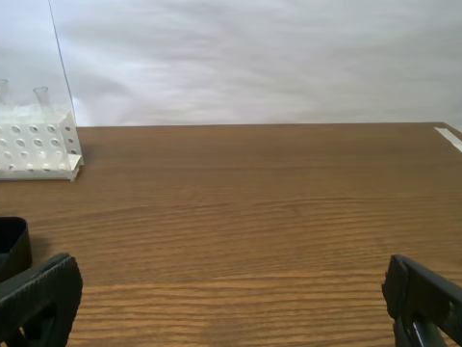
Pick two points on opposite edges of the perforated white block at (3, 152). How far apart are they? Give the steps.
True size ≈ 9.5 cm
Edge pixels: (3, 107), (3, 178)
Apparent size = 178 - 107 = 71 px
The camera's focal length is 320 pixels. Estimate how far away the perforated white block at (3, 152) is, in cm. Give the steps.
Distance = focal length · true size / apparent size = 320 · 9.5 / 71 = 42.8 cm
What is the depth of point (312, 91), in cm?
61.6
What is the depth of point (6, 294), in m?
0.070
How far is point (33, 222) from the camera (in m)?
0.367
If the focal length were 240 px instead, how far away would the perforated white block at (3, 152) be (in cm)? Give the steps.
Distance = focal length · true size / apparent size = 240 · 9.5 / 71 = 32.1 cm
